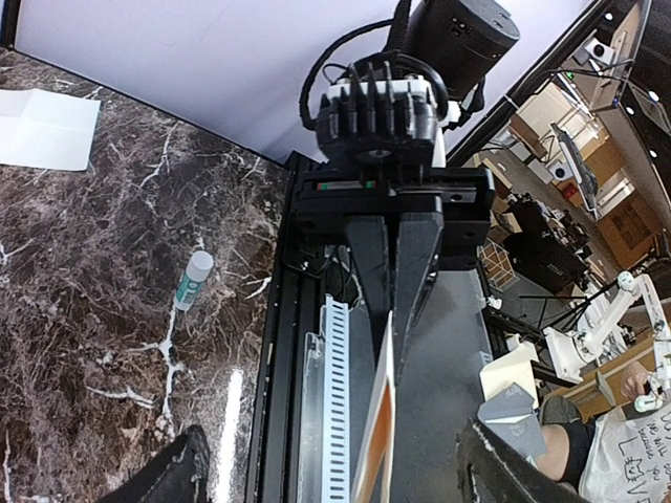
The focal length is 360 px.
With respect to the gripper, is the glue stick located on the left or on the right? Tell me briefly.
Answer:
Hmm, left.
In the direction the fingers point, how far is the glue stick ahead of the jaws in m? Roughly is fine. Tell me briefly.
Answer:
About 0.25 meters along the axis.
